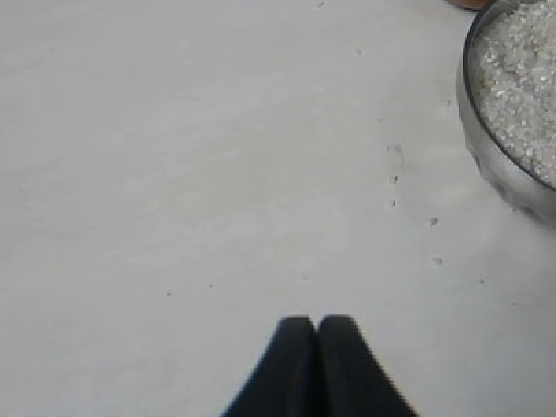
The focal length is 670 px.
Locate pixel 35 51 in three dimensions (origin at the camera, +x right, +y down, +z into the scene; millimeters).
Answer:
(-137, -89, 388)

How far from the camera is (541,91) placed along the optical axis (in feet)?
1.01

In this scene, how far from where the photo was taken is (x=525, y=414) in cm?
29.4

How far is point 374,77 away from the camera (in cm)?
37.8

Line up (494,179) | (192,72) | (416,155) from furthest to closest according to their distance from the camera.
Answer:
(192,72), (416,155), (494,179)

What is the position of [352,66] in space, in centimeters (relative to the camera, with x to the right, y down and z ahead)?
(4.2, -8.1, 38.2)

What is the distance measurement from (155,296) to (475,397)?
0.15 meters

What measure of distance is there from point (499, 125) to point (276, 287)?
12.6 centimetres

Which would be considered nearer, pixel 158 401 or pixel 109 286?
pixel 158 401

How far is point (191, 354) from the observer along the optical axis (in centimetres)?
30.8

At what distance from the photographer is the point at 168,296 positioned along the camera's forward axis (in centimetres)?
32.1

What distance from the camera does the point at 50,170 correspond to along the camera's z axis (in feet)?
1.16

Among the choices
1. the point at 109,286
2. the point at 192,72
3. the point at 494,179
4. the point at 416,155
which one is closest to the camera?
the point at 494,179

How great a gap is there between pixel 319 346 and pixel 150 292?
229mm

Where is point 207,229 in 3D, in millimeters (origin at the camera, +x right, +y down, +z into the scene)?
(-35, 10, 336)

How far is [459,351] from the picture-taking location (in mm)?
307

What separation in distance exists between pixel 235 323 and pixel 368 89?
0.15 meters

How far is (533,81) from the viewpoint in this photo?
12.29 inches

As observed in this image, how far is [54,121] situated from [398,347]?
0.21 m

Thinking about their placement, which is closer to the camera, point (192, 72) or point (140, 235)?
point (140, 235)

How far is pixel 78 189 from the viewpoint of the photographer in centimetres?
34.7

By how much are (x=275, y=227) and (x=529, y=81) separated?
0.14m
